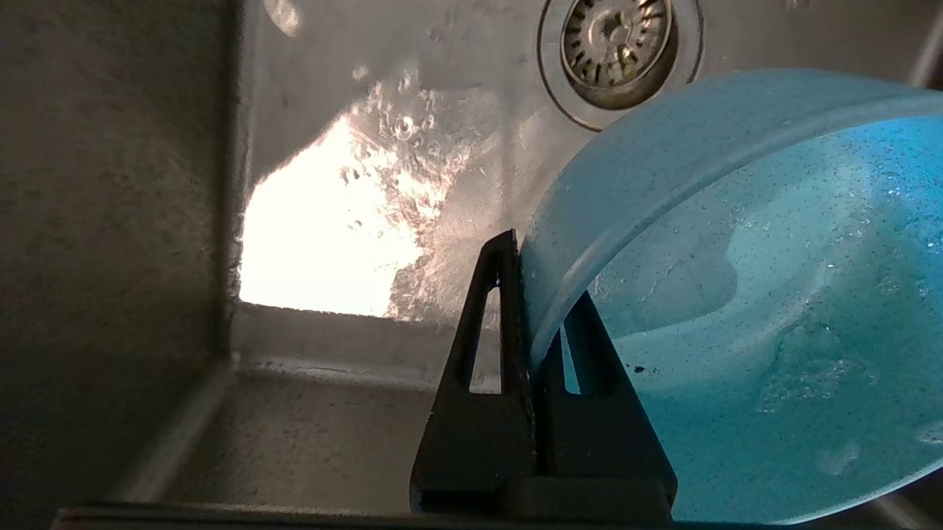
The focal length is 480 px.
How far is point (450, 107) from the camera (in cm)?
31.2
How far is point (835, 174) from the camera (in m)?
0.145
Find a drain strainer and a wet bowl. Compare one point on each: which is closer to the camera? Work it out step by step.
Drain strainer: pixel (615, 40), depth ≈ 31.3 cm
Wet bowl: pixel (773, 294), depth ≈ 17.5 cm
Depths: 17.5 < 31.3
Closer: wet bowl
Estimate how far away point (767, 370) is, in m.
0.180
